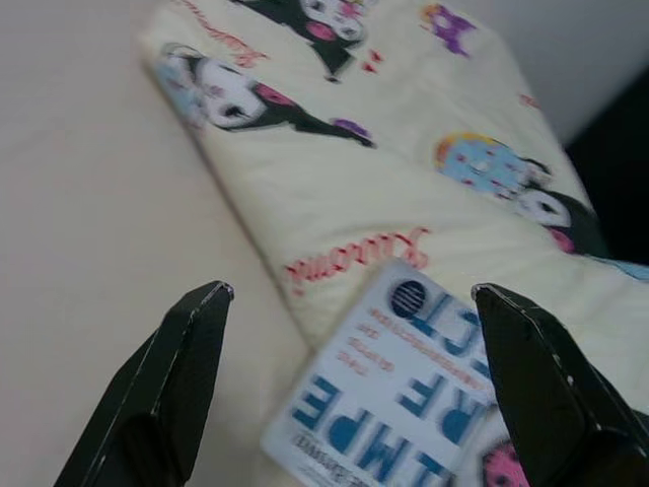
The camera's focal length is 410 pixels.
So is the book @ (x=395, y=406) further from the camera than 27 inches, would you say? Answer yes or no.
no
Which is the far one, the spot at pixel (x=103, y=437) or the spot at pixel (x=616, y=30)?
I think the spot at pixel (x=616, y=30).
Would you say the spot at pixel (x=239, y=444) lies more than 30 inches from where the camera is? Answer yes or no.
no
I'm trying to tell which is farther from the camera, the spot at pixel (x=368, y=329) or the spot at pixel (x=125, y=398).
I think the spot at pixel (x=368, y=329).
